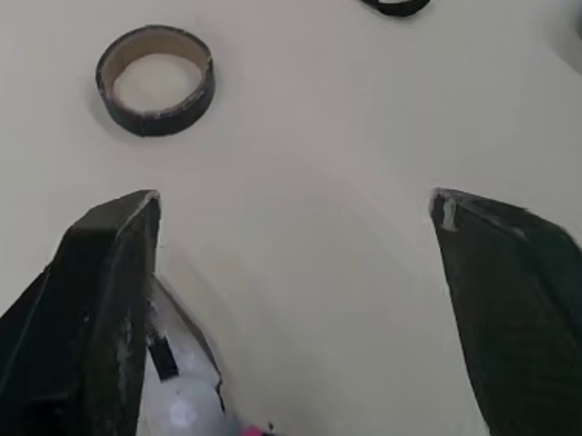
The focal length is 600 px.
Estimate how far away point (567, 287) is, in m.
0.067
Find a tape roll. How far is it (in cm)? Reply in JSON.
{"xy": [148, 40], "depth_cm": 23.5}
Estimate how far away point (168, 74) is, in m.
0.236
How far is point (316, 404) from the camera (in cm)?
17.6
